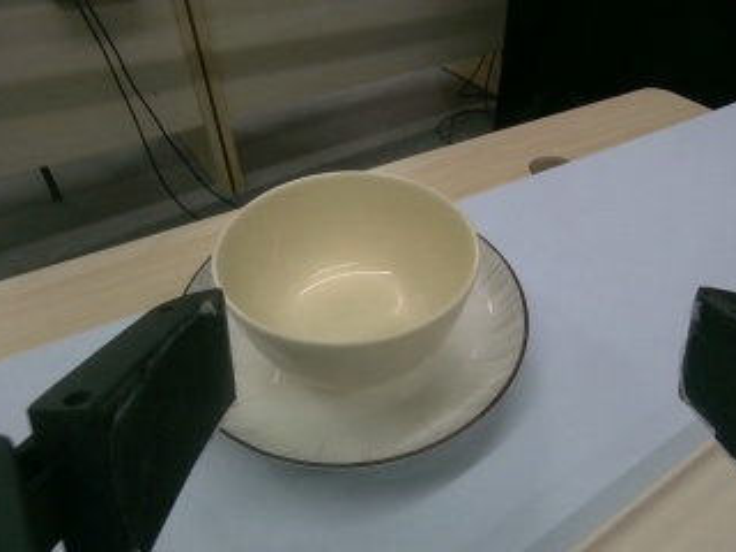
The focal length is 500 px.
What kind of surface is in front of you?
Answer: It is a light wooden table partly covered with a pale bluish-white sheet.
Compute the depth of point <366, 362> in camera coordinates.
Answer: 20.3 cm
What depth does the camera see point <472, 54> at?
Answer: 156.8 cm
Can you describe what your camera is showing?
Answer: An empty cream bowl sits on a white plate with a dark rim, on a table partly covered by a pale sheet, with my dark gripper fingers at either side.
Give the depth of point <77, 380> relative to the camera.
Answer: 6.5 cm
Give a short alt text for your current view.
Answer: Cream bowl on a dark-rimmed plate
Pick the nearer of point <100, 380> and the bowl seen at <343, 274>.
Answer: point <100, 380>
